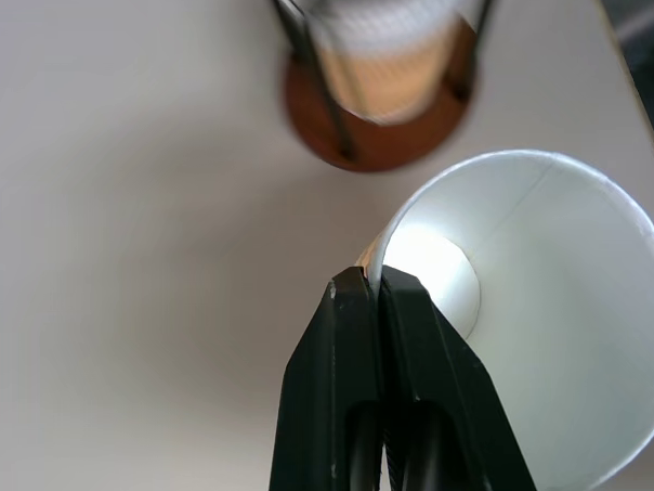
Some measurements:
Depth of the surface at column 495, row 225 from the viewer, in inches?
5.2
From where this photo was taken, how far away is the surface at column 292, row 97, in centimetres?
22.7
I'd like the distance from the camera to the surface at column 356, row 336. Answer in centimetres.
6.6
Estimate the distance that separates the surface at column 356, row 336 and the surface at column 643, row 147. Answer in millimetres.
210
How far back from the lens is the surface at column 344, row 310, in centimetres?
7.1
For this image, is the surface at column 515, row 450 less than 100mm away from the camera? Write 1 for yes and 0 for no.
1
